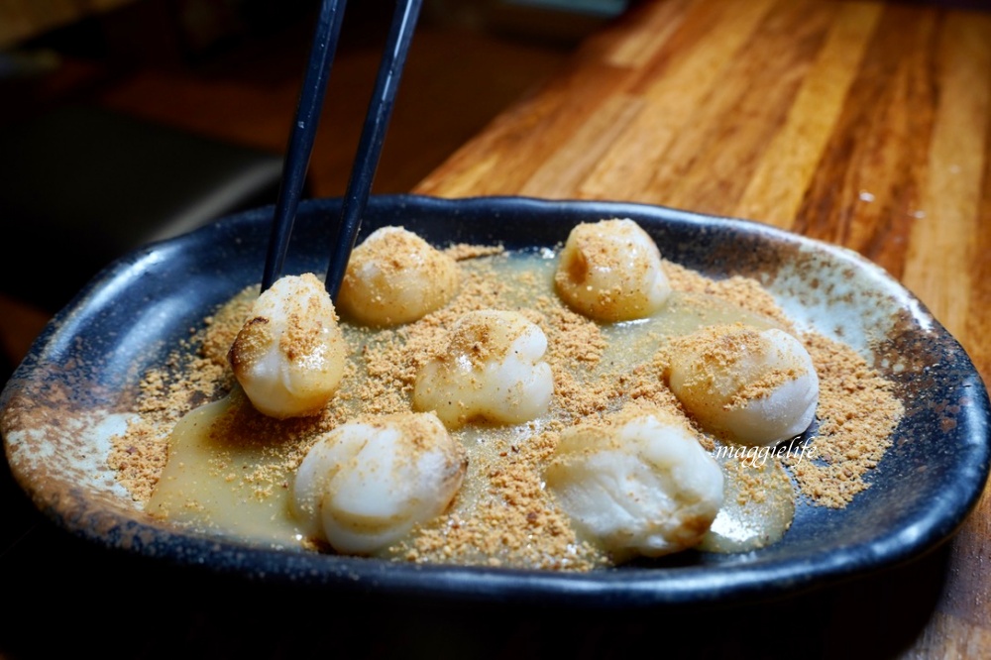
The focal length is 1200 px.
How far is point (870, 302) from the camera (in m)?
0.30
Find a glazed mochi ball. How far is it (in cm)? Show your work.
Position in the image: (378, 482)
Endpoints: (294, 515), (459, 444)
Apparent span = √((459 − 294)² + (515 − 444)²) = 180 px
Physical span ≈ 3.6 cm
Depth = focal length × physical span / apparent span = 1200 × 3.6 / 180 = 24.0 cm
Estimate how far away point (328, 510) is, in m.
0.24
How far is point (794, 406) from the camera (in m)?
0.26
